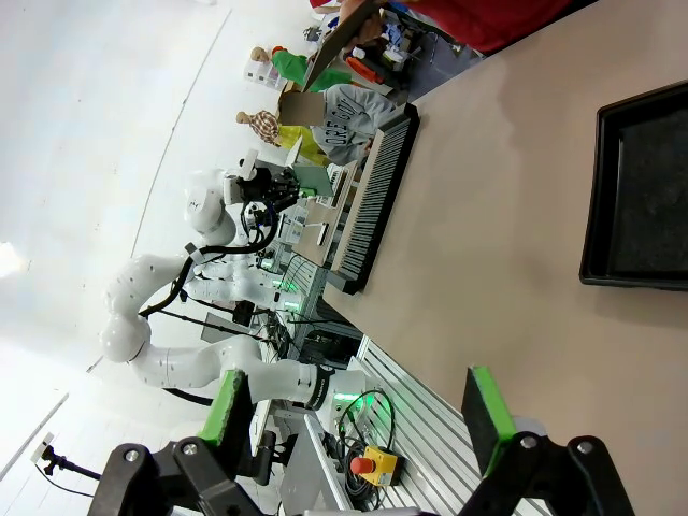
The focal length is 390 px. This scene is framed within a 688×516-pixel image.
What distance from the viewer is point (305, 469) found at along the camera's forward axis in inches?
43.68

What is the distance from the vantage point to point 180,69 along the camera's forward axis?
442.2 centimetres

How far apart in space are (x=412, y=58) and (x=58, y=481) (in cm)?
558.5

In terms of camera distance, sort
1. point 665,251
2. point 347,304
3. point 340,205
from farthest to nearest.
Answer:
1. point 340,205
2. point 347,304
3. point 665,251

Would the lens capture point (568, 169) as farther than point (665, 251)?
Yes

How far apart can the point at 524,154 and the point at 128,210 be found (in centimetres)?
518.5

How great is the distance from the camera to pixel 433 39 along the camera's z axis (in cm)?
365.0

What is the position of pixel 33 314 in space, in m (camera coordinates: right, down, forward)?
(-4.496, 0.691, 4.263)

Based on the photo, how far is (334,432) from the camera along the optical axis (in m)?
1.002

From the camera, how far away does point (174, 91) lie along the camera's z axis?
4.486 metres

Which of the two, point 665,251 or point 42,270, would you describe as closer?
point 665,251

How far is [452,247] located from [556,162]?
8.87 inches

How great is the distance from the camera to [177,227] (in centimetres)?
484.0

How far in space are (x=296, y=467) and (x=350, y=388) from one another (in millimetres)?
432

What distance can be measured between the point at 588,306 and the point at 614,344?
5.2 cm

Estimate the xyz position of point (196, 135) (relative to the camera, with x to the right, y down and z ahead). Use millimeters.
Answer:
(-1985, -1740, 4697)

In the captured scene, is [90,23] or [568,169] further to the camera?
[90,23]

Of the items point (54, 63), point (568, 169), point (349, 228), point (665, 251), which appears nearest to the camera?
point (665, 251)

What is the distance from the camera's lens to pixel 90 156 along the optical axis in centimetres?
420.9

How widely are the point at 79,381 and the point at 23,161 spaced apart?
3.076 meters

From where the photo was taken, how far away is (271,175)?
0.903 metres

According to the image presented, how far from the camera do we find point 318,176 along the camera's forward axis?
3.173ft

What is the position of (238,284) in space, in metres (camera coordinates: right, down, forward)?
(-0.595, 0.099, 2.096)
